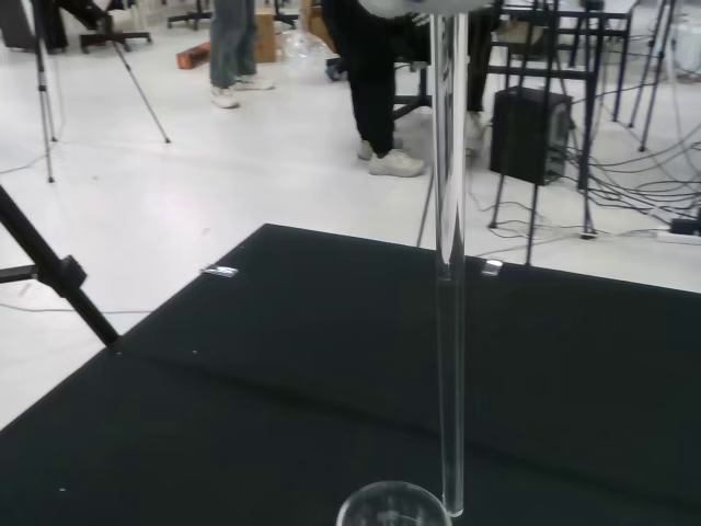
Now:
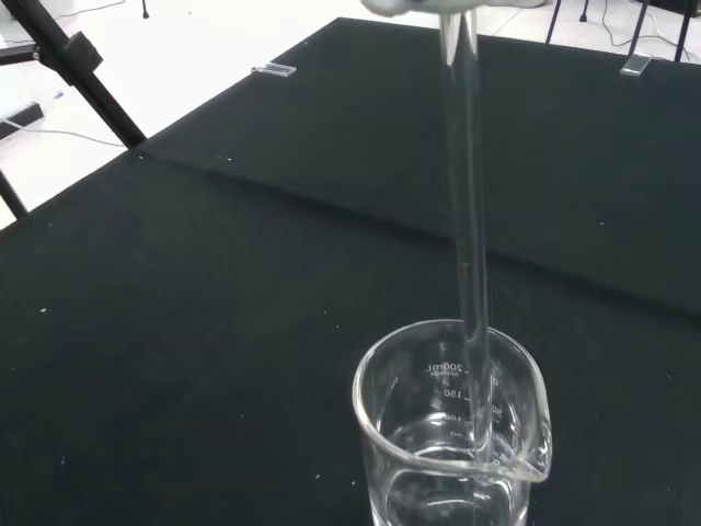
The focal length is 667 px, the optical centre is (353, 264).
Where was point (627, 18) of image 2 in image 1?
[489, 186]
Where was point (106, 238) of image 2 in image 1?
[103, 426]
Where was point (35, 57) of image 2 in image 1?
[34, 277]
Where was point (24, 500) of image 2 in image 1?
out of view
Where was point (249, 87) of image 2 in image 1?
[201, 287]
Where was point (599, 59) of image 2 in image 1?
[468, 262]
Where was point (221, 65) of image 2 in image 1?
[129, 229]
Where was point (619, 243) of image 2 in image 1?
[492, 410]
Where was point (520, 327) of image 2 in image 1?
[431, 478]
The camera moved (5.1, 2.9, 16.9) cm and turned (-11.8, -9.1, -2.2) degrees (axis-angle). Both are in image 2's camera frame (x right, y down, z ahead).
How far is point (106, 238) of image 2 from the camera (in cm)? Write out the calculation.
Match in image 1: (103, 426)
Lens distortion: small
Corrected for the turn = (103, 426) rotated by (11.8, 9.1, 2.2) degrees = (220, 274)
Shift in x = 220 − 106 = 114 px
Pixels from centre = 220 − 353 = -133 px
Depth = (focal length × move right − pixels from centre × move ahead) / shift = (667 × 5.1 − (-133) × 16.9) / 114 = (3401.7 − (-2247.7)) / 114 = 5649.4 / 114 = 49.6 cm
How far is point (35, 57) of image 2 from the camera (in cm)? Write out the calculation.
Match in image 1: (34, 277)
Lens distortion: small
Corrected for the turn = (34, 277) rotated by (11.8, 9.1, 2.2) degrees = (154, 131)
Shift in x = 154 − 35 = 119 px
Pixels from centre = 154 − 353 = -199 px
Depth = (focal length × move right − pixels from centre × move ahead) / shift = (667 × 5.1 − (-199) × 16.9) / 119 = (3401.7 − (-3363.1)) / 119 = 6764.8 / 119 = 56.8 cm
